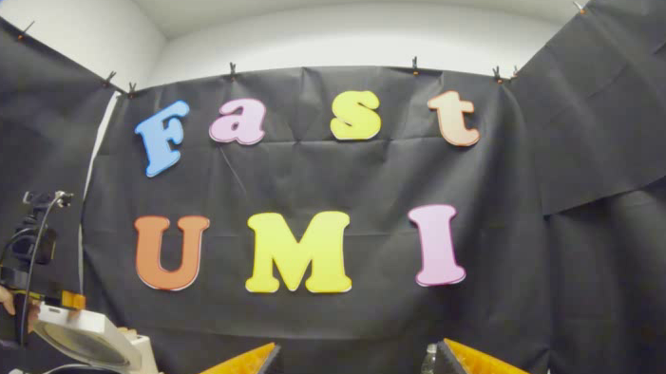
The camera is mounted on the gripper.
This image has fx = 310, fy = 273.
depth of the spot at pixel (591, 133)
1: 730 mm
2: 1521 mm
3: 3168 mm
1
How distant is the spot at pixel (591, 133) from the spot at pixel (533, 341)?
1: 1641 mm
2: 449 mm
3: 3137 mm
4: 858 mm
4
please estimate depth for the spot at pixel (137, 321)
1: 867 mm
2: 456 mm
1
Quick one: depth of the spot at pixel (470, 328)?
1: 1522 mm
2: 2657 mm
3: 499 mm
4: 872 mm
4
